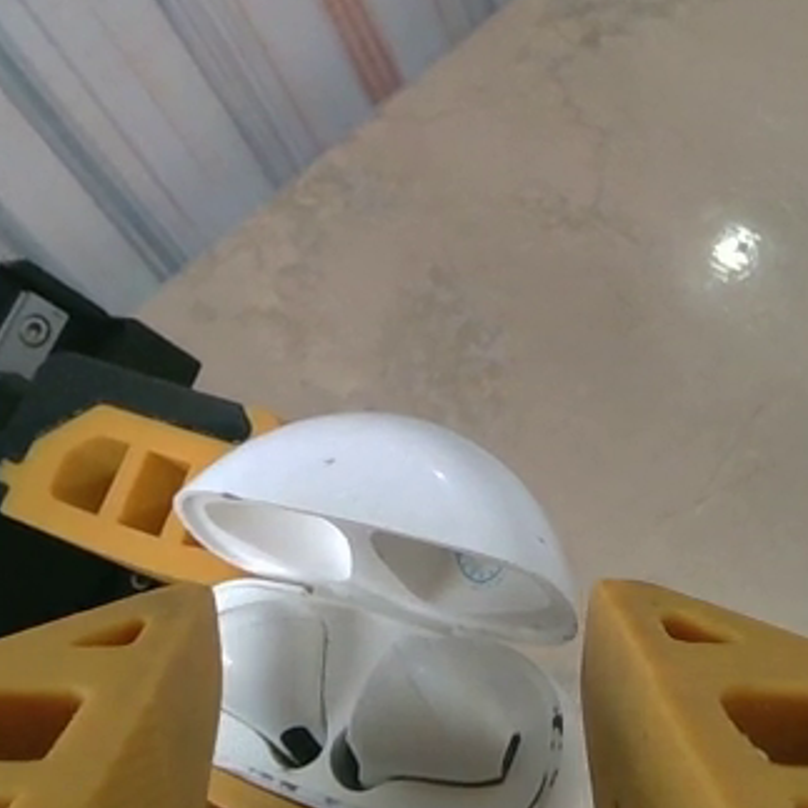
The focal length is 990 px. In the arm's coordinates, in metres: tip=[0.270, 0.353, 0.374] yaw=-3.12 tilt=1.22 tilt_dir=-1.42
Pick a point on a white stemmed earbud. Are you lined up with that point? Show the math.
White stemmed earbud: at (271, 641)
Spot straight below the gripper: (449, 681)
Error right in the image: about -0.018 m
Error up in the image: about 0.003 m
Image right, in the arm's axes = (cos(yaw), sin(yaw)) = (cos(-3.12), sin(-3.12)) = (-1.000, -0.022)
Image up, in the arm's axes = (-sin(yaw), cos(yaw)) = (0.022, -1.000)
Move = error right * image right + error up * image up = -0.018 * (-1.000, -0.022) + 0.003 * (0.022, -1.000) = (0.018, -0.003) m
Target = tip + move = (0.270, 0.353) + (0.018, -0.003) = (0.288, 0.350) m
Length of the move = sqrt(0.018^2 + (-0.003)^2) = 0.018 m
Lined up (within 0.02 m)? 0.018 < 0.02, so yes
